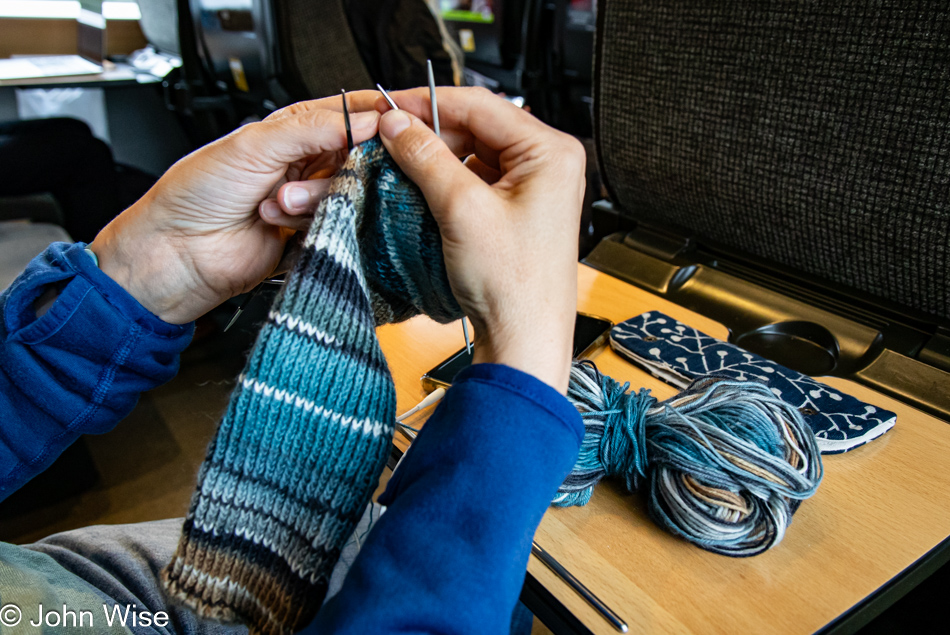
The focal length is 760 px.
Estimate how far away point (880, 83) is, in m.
0.453
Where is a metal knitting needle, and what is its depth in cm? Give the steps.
Pixel: (438, 134)
Endpoints: (428, 60), (470, 354)
Span in pixels = sqrt((470 - 428)^2 + (354 - 60)^2) = 297 px
Actual span ≈ 15.5 cm
Distance = focal length * actual span / span in pixels = 760 * 15.5 / 297 = 39.7 cm
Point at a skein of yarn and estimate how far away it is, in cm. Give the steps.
Pixel: (697, 457)
Endpoints: (567, 395), (815, 489)
Span in pixels = sqrt((815 - 567)^2 + (489 - 395)^2) = 265 px
Actual span ≈ 13.5 cm
Distance = focal length * actual span / span in pixels = 760 * 13.5 / 265 = 38.7 cm
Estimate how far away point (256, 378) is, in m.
0.353
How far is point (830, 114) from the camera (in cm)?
48.1
